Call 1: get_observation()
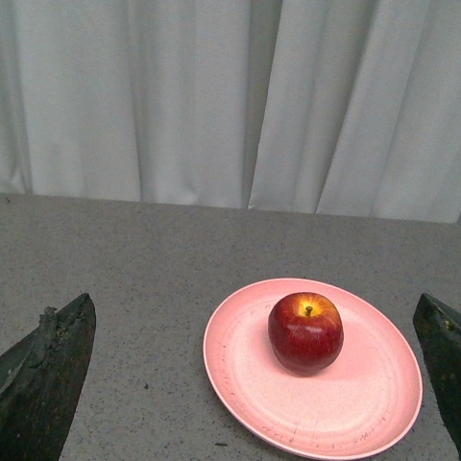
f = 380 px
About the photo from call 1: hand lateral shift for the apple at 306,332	Right: 7.9 cm.
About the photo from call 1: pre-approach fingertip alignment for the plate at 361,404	Right: 13.6 cm, down: 26.9 cm.
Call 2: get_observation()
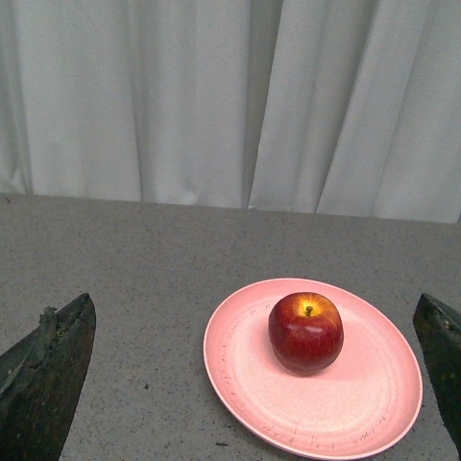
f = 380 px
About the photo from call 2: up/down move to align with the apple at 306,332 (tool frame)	Down: 20.1 cm.
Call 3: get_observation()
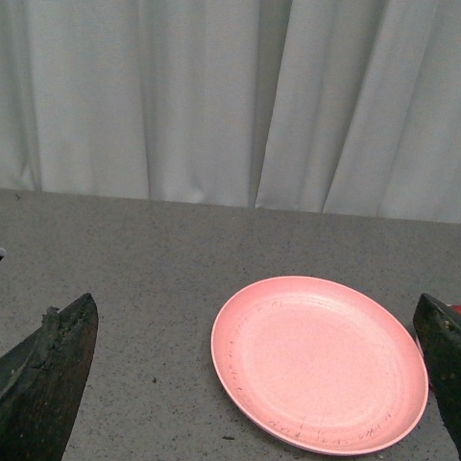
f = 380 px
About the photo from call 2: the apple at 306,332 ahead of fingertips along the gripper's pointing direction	19.7 cm.
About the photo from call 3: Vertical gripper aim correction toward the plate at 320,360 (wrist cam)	Down.
